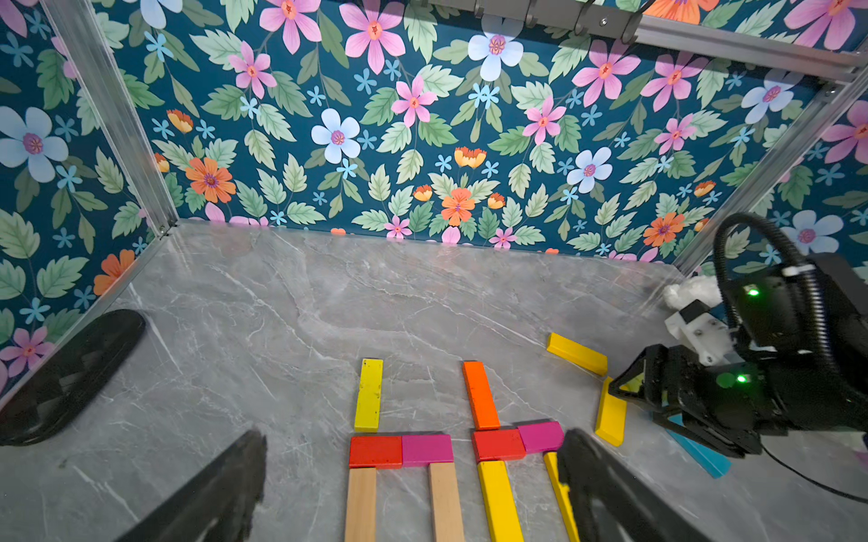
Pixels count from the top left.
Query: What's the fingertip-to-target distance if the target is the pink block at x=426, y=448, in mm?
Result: roughly 301 mm
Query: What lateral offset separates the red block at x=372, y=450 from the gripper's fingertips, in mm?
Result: left: 54 mm
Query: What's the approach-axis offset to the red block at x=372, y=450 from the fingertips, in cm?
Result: roughly 16.1 cm
